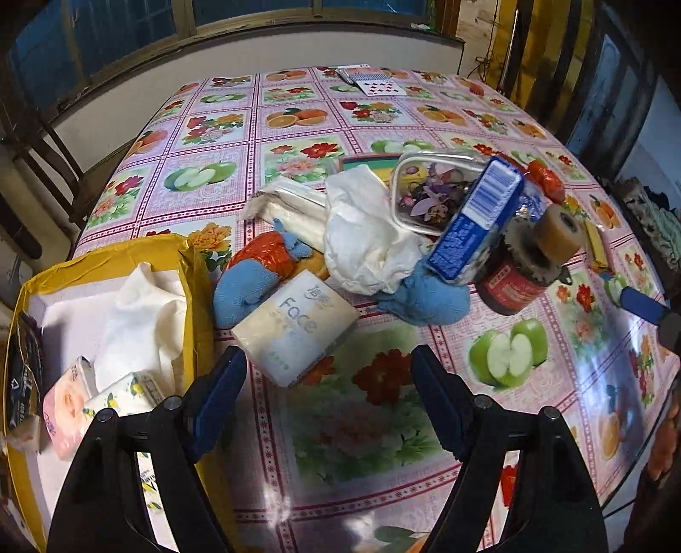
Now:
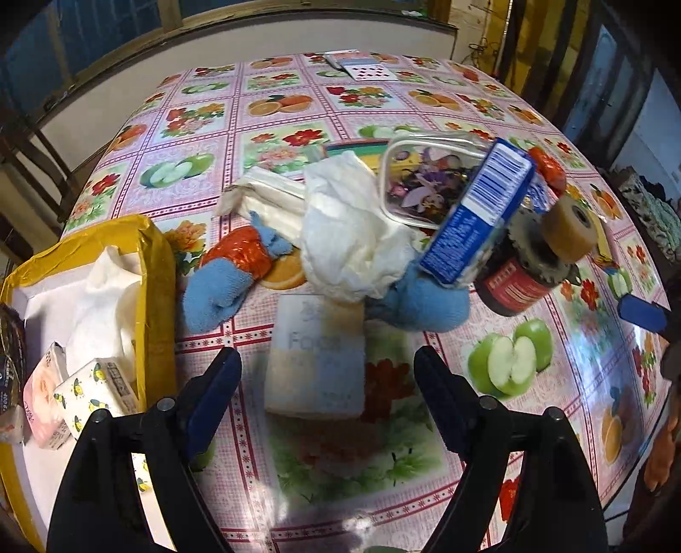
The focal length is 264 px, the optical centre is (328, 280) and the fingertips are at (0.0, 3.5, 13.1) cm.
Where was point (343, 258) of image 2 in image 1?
[361, 257]
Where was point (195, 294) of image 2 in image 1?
[224, 292]
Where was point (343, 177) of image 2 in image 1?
[359, 188]
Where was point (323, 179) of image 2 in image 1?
[342, 189]
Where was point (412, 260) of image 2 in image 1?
[419, 260]
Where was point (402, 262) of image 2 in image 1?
[411, 262]
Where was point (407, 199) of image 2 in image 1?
[415, 209]
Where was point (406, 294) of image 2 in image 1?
[414, 289]
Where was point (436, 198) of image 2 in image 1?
[441, 208]
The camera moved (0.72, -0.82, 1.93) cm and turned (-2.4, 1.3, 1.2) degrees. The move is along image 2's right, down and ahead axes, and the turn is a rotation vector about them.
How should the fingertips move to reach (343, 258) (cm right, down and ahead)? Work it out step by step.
Same point in image 1: (361, 257)
Lens distortion: small
Without the rotation = (361, 257) rotated by (2.4, -1.3, -1.2) degrees = (354, 245)
Parallax in y = 245 − 258 = -13 px
Pixels from centre = 245 − 280 = -35 px
Depth = (focal length × move down − pixels from centre × move ahead) / parallax = (264 × (-0.82) − (-35) × 1.93) / (-13) = (-216.48 − (-67.55)) / (-13) = -148.93 / (-13) = 11.5 cm
Right of the camera = (x − centre x) × depth / focal length = (343 − 328) × 11.5 / 264 = 0.7 cm
Down from the camera = (y − centre y) × depth / focal length = (258 − 280) × 11.5 / 264 = -1.0 cm
From the fingertips = (right, down, depth) − fingertips = (0.7, -1.0, 11.5) − (0.0, 3.5, 13.1) = (0.7, -4.5, -1.6) cm
Between the fingers? no
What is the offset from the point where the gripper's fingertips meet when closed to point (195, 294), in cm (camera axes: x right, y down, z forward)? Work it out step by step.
Same point in image 1: (224, 292)
Lens distortion: too large to triangulate
Depth by eye ≈ 13.6 cm
Right of the camera ≈ -7.6 cm
Down from the camera ≈ 0.8 cm
From the fingertips = (right, down, depth) − fingertips = (-7.6, 0.8, 13.6) − (0.0, 3.5, 13.1) = (-7.6, -2.7, 0.5) cm
Between the fingers? no
